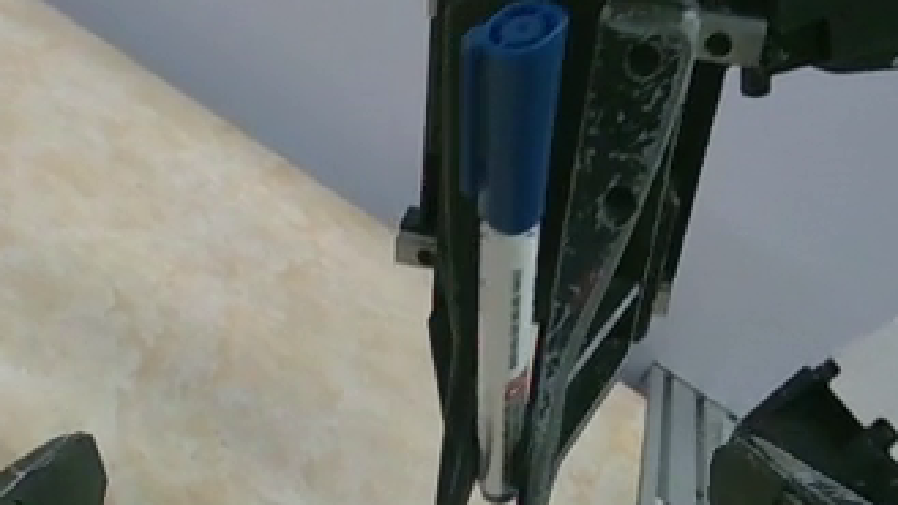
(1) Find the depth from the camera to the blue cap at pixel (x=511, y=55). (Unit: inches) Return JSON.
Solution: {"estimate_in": 6.1}
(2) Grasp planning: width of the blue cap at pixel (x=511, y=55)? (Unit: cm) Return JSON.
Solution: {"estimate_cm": 1.5}
